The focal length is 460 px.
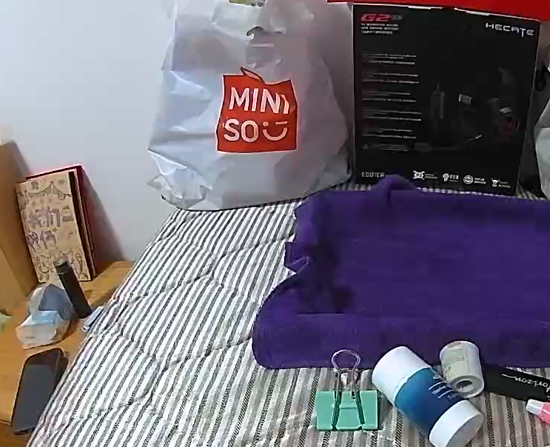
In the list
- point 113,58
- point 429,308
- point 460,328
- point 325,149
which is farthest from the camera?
point 113,58

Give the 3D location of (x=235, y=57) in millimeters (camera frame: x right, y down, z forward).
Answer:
(-44, -170, 441)

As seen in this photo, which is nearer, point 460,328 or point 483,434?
point 483,434

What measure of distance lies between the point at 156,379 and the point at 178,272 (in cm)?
14.0

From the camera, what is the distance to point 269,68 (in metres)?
0.43

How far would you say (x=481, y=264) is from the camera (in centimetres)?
40.2

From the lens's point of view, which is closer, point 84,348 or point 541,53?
point 84,348

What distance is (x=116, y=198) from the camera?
80.3 centimetres

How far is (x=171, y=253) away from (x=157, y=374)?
6.88 inches

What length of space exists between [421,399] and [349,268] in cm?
18.0

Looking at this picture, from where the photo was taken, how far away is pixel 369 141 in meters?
0.55

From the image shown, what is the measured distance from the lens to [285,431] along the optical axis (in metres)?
0.28

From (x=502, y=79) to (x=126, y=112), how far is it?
1.817ft

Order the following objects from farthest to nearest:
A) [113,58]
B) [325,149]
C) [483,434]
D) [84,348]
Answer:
[113,58] > [325,149] > [84,348] > [483,434]

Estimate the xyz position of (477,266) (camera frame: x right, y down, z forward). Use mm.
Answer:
(190, 35, 400)

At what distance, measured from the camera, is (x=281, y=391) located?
1.017 ft

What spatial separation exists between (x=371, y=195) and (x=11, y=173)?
0.71 metres

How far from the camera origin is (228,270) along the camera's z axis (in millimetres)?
452

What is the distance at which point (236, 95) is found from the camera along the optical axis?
1.571ft

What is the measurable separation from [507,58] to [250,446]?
0.47 m

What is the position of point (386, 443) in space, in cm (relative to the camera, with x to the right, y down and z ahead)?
(7.0, 13.9, 25.9)

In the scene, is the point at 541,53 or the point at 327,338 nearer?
the point at 327,338

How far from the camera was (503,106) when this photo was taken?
47.6 centimetres
